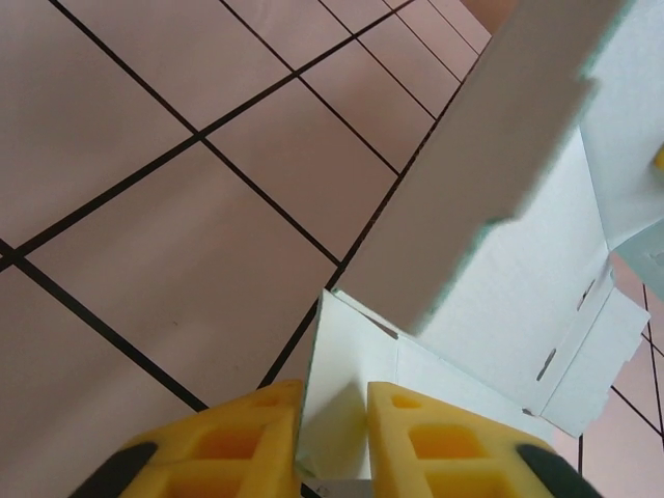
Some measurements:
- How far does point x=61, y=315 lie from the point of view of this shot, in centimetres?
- Point x=61, y=315 sits about 14.1 cm away.
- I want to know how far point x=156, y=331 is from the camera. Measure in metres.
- Roughly 0.156 m.
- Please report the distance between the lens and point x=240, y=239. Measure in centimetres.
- 19.5 cm.
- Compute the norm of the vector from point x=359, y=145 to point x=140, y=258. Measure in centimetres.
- Just about 16.6 cm.
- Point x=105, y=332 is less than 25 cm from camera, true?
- Yes
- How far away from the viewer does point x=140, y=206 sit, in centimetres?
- About 17.4 cm.
